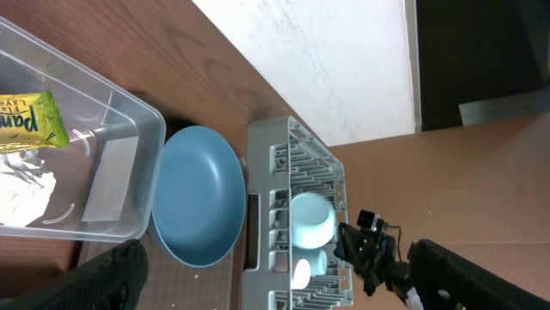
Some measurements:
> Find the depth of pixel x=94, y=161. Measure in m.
0.314 metres
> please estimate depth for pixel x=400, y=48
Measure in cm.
66.0 centimetres
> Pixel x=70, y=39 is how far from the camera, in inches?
12.4 inches
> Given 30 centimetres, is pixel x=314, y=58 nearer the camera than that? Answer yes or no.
no
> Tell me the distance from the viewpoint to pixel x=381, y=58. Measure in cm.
68.7 centimetres
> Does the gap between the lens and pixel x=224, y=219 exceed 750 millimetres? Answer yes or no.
no
